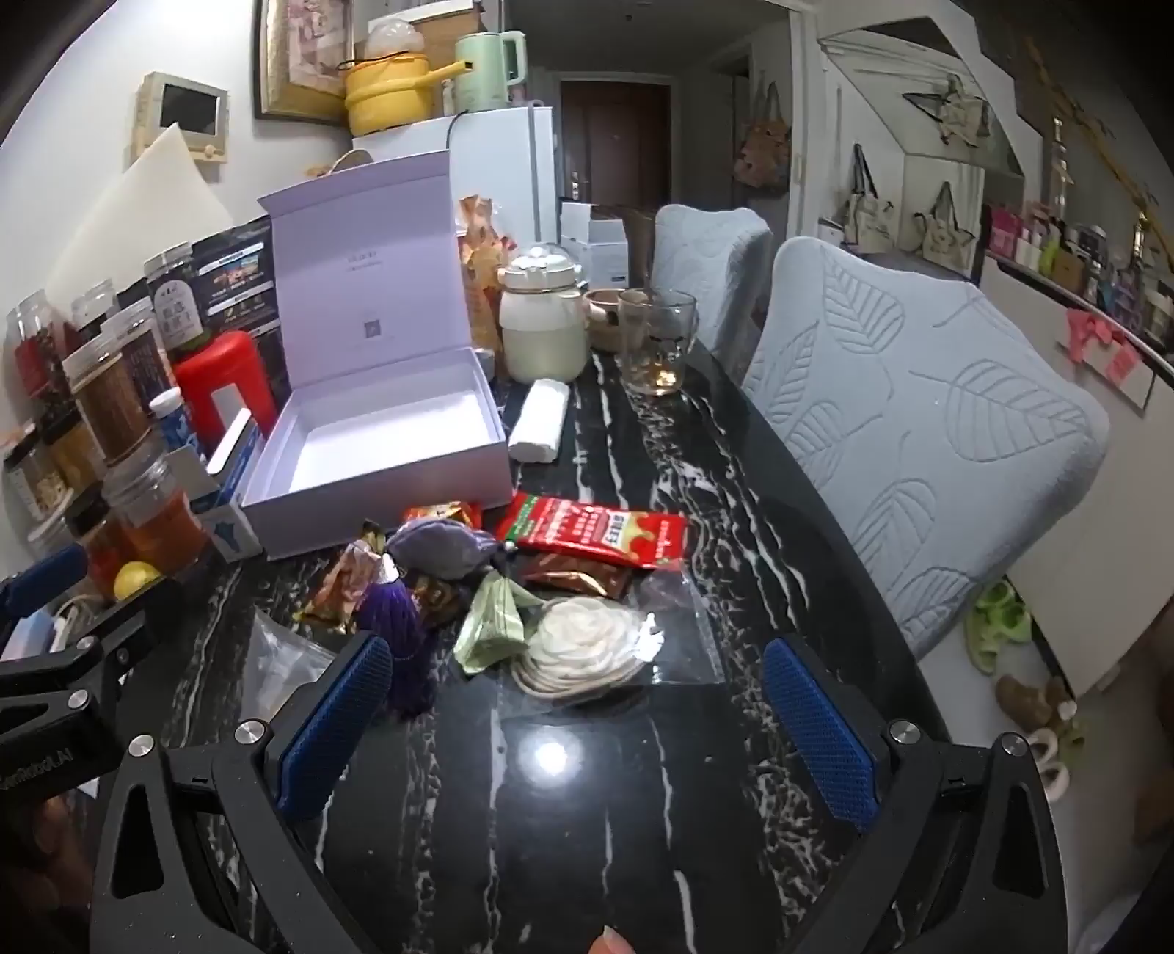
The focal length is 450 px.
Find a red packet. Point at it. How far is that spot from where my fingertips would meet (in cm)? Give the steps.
Where the fingertips would meet: at (581, 625), depth ≈ 12.9 cm
Red packet: at (629, 538), depth ≈ 31.6 cm
Ahead = object depth - fingertip depth = 31.6 - 12.9 = 18.7 cm
Right of the fingertips ≈ 3.6 cm
Down from the fingertips ≈ -1.0 cm
Total distance = sqrt(ahead^2 + right^2 + down^2) = sqrt(18.7^2 + 3.6^2 + (-1.0)^2) = 19.1 cm
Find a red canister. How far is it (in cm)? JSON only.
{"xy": [230, 359], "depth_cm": 32.8}
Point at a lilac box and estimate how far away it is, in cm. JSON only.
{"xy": [389, 422], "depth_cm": 47.1}
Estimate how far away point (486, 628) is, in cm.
24.3
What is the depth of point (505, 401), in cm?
49.8
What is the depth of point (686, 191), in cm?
303.6
